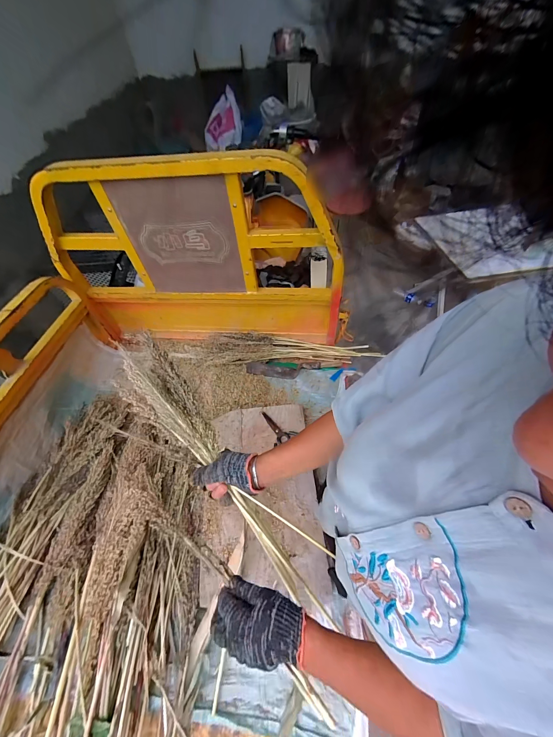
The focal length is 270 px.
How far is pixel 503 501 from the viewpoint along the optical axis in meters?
0.174

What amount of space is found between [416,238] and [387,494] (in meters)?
2.345

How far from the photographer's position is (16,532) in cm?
67.6

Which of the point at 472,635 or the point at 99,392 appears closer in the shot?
the point at 472,635

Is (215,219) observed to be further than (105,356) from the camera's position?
No

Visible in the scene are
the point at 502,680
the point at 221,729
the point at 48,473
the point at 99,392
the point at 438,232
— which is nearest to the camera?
the point at 502,680

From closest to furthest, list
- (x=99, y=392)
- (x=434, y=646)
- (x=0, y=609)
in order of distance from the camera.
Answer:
(x=434, y=646) < (x=0, y=609) < (x=99, y=392)

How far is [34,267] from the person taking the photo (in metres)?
1.417

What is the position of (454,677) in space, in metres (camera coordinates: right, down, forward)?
(0.128, 0.223, 0.194)

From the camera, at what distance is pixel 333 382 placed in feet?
3.148

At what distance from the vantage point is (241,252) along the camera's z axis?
79.9cm

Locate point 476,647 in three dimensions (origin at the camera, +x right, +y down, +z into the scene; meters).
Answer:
(0.135, 0.188, 0.182)

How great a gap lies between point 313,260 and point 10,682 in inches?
53.06

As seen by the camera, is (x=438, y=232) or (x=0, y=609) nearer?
(x=0, y=609)

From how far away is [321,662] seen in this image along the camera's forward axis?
0.316 meters

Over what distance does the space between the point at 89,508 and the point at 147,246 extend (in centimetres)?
75.9

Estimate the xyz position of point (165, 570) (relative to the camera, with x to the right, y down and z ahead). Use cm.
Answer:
(-26.8, 49.0, 65.3)

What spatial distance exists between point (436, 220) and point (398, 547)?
1668 mm

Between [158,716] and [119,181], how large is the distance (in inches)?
46.88

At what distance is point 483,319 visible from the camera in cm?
23.3

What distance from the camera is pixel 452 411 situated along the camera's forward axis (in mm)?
231

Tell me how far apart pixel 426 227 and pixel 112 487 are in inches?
70.52

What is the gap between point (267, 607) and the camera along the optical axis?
13.79 inches
